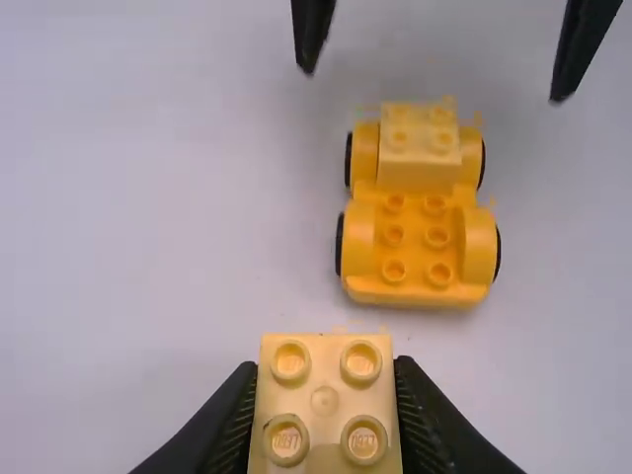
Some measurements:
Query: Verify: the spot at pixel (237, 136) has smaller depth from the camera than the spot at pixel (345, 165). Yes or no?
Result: no
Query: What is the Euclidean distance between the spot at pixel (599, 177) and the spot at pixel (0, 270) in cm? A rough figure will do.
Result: 29
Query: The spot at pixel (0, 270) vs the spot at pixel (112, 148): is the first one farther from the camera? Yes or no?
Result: no
